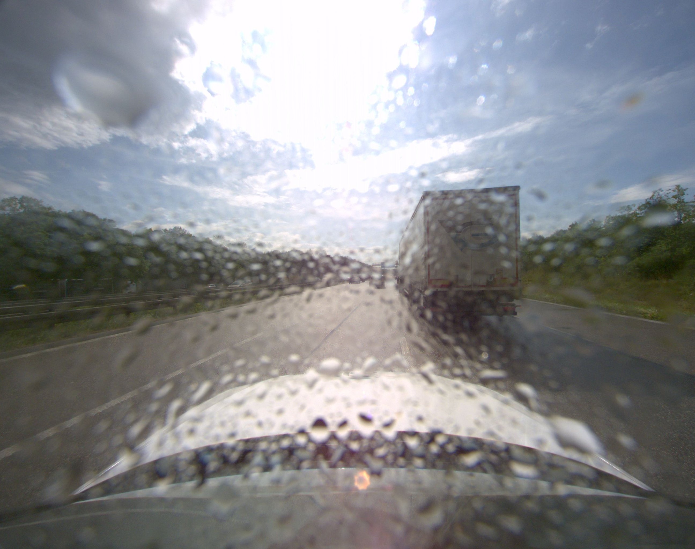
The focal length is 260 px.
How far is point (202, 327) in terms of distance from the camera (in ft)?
25.8

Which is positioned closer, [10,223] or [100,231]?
[100,231]

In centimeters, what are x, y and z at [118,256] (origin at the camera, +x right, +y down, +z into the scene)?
(-3185, -214, 3539)

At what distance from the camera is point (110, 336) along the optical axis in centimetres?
793

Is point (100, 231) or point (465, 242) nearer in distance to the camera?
point (465, 242)

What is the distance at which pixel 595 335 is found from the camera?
6.05m

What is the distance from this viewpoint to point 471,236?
23.1 feet

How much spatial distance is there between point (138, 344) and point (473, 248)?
8641 millimetres

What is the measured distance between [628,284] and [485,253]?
54.1 feet

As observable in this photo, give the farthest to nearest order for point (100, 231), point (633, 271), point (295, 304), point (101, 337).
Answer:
point (100, 231) > point (633, 271) > point (295, 304) > point (101, 337)

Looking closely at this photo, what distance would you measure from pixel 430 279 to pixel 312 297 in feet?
39.2

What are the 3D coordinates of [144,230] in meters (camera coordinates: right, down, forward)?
(-63.16, -12.58, 78.87)

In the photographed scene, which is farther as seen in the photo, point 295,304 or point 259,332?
point 295,304

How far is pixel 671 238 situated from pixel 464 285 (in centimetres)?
1802

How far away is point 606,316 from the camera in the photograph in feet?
28.3

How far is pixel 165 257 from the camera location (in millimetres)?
46106

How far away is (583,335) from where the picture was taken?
20.1ft

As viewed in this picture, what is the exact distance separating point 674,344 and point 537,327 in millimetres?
2339

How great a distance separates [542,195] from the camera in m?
6.52

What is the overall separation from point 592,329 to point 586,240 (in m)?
21.7

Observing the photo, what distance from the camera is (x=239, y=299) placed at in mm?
15015

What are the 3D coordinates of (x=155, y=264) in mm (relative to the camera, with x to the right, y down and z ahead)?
(-35806, -1488, 47344)

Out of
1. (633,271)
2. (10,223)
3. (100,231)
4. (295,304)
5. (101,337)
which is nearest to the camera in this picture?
(101,337)
